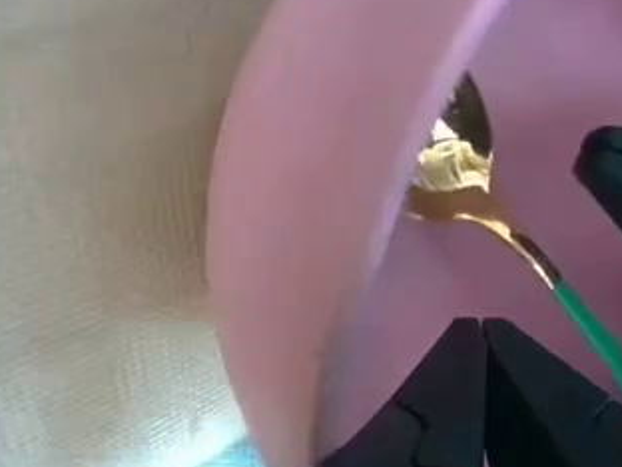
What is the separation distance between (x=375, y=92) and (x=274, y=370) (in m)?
0.041

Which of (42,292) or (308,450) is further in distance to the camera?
(42,292)

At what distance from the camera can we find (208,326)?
140 millimetres

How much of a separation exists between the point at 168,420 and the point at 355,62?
93 mm

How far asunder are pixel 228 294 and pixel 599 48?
0.113m

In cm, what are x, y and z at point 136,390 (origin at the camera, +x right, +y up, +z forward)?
(-3.3, -3.1, 13.4)

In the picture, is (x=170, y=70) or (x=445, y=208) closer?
(x=170, y=70)

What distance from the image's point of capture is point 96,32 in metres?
0.104

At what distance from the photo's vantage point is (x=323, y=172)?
8.2cm

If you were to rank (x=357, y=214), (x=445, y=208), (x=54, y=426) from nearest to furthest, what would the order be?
(x=357, y=214) < (x=54, y=426) < (x=445, y=208)

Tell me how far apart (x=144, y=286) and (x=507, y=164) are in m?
0.095

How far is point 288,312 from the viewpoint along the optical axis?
0.284 ft

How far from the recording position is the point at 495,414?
85 mm

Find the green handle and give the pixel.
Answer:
(611, 354)

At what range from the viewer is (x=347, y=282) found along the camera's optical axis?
0.073m

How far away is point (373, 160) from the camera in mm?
73

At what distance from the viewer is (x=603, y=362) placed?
15.7 cm

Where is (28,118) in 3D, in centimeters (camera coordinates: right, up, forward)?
(-4.0, 1.7, 10.3)
